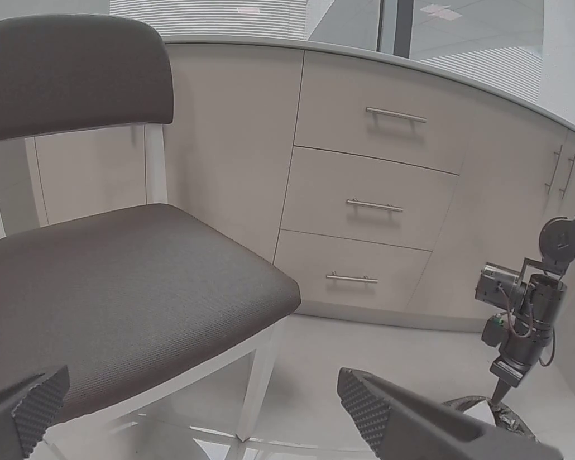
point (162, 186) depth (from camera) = 56.1 cm
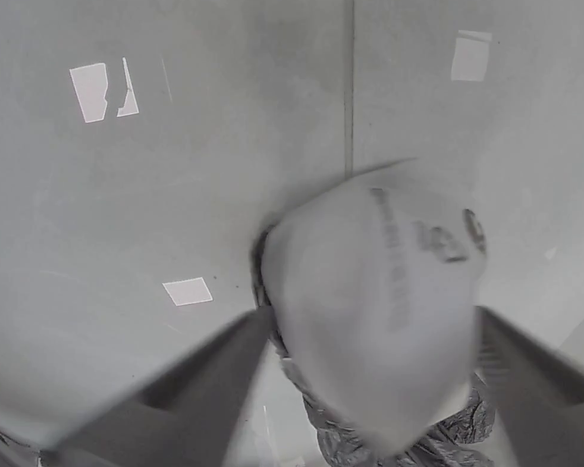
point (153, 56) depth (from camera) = 8.1 cm
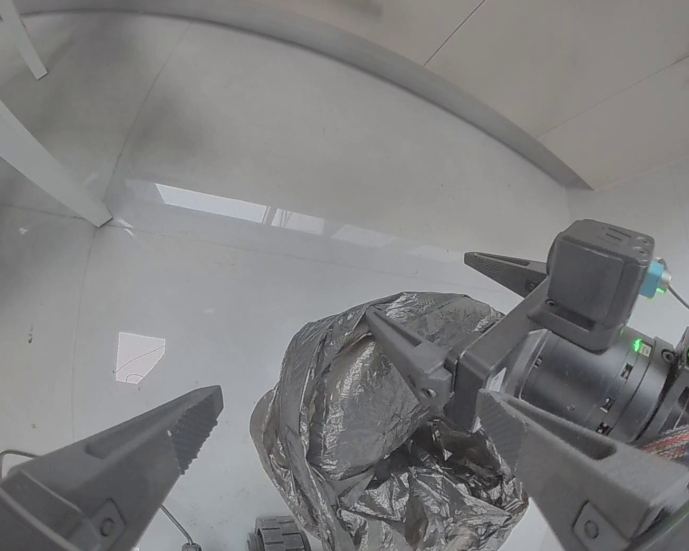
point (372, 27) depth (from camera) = 37.1 cm
